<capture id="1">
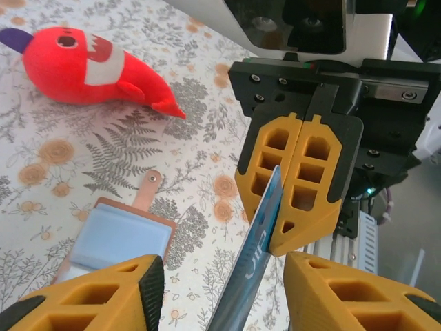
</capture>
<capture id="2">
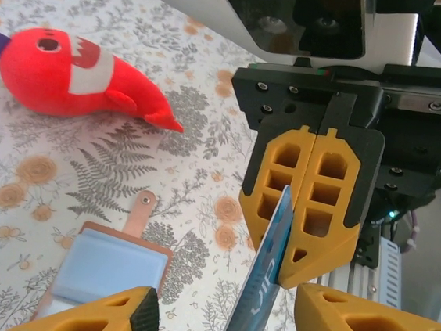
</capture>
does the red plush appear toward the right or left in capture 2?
left
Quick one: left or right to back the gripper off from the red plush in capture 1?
right
